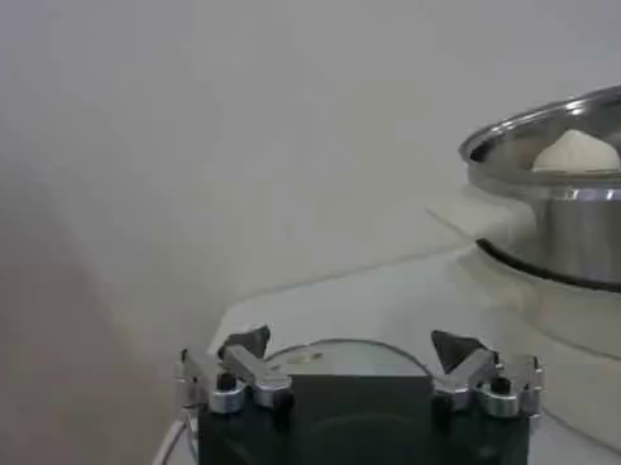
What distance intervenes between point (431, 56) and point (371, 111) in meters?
0.11

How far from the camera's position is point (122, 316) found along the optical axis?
0.77 m

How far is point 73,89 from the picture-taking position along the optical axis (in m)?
0.62

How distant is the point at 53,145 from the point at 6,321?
36.0 centimetres

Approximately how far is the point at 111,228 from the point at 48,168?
12.7 cm

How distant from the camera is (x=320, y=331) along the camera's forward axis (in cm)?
57.9

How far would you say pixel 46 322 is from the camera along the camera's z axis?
0.78 m

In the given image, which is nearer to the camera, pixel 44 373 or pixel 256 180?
pixel 256 180

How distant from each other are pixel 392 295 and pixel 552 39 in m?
0.41

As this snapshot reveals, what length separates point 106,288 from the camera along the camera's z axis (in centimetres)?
74.2

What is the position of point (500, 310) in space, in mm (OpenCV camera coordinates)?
(133, 54, 283)

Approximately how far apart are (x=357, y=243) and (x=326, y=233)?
2.08 inches

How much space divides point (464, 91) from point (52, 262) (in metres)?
0.72

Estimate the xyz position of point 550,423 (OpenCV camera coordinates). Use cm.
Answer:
(19.6, 15.6, 32.7)

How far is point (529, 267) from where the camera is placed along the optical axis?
0.27m

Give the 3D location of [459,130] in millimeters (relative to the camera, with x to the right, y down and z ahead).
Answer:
(221, -150, 604)

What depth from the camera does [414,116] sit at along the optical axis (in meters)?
0.60

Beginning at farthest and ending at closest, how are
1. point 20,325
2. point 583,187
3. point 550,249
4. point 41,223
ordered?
point 20,325, point 41,223, point 550,249, point 583,187

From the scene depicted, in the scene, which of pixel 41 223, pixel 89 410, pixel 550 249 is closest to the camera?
pixel 550 249

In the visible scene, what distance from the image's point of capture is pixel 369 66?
580 mm

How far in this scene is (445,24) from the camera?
0.55 meters

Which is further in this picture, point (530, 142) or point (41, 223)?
point (41, 223)

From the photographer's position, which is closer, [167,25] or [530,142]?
[530,142]
